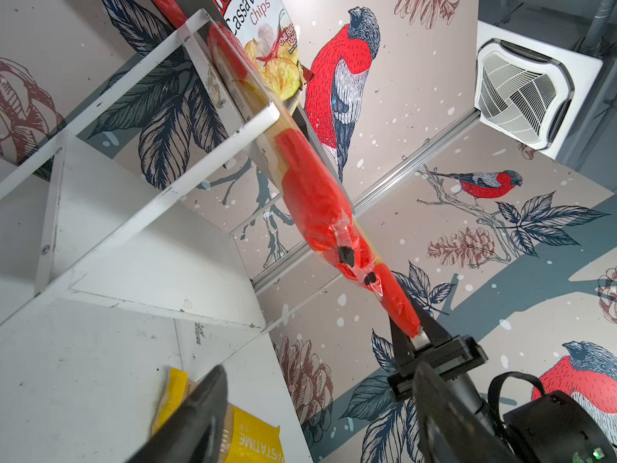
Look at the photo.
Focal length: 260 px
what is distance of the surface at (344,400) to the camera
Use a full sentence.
The surface at (344,400) appears at a camera distance of 699mm.
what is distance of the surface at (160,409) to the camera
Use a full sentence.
The surface at (160,409) appears at a camera distance of 373mm.
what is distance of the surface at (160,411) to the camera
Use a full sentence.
The surface at (160,411) appears at a camera distance of 371mm.
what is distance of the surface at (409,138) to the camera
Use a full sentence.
The surface at (409,138) appears at a camera distance of 821mm.
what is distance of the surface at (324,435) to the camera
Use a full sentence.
The surface at (324,435) appears at a camera distance of 692mm.
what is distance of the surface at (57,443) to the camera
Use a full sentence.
The surface at (57,443) appears at a camera distance of 277mm.
